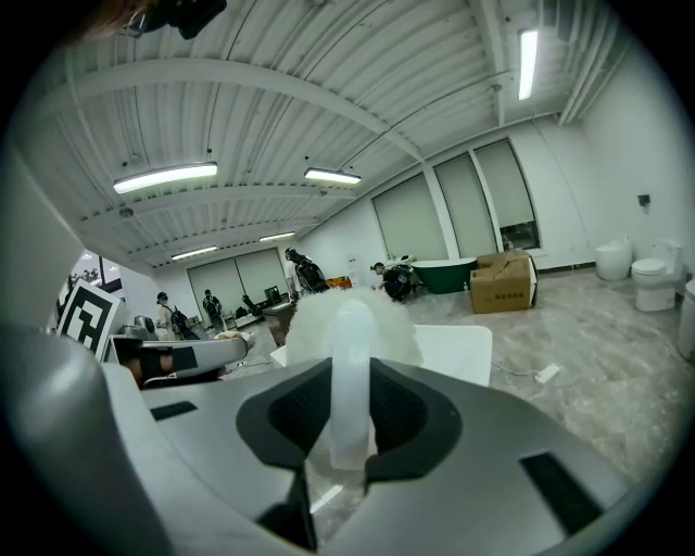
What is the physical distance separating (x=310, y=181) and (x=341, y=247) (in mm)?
2606

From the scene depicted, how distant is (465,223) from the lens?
2.84m

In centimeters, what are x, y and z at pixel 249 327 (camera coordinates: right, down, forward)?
(-333.0, 156.8, 474.9)

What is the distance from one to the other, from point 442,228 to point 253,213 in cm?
428.4

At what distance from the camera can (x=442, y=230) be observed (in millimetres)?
3156

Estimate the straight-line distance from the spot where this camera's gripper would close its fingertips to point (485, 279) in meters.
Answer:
2.28

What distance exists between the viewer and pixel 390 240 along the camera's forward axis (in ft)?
13.72

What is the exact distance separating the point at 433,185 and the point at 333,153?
7.005 ft

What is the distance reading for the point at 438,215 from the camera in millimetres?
3174

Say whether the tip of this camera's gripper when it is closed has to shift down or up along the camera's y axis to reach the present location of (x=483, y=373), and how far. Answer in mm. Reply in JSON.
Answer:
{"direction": "down", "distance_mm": 334}

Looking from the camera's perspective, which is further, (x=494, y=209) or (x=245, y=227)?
(x=245, y=227)

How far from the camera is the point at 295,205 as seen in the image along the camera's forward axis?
393.3cm

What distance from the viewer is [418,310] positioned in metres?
2.60

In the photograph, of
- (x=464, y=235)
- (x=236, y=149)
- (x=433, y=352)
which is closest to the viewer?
(x=433, y=352)

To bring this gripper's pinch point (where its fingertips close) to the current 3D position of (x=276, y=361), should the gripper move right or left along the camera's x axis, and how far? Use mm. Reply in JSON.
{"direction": "left", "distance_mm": 593}

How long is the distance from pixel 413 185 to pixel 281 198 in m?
2.96

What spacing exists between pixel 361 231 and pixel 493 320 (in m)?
3.90

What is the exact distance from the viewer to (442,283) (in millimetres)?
2829

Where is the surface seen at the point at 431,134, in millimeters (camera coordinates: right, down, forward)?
(1422, -2582, 2183)

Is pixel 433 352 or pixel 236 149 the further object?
pixel 236 149

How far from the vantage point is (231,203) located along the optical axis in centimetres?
262.1

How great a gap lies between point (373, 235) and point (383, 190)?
3.980ft

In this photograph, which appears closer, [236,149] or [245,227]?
[236,149]

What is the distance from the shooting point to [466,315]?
1.90m

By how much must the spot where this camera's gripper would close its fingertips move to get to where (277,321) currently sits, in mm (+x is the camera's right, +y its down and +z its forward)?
(-1095, 583, 2182)

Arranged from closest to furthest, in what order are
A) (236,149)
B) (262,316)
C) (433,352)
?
(433,352) → (236,149) → (262,316)

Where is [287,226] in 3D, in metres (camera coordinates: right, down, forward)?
(-1.943, -1.602, 4.663)
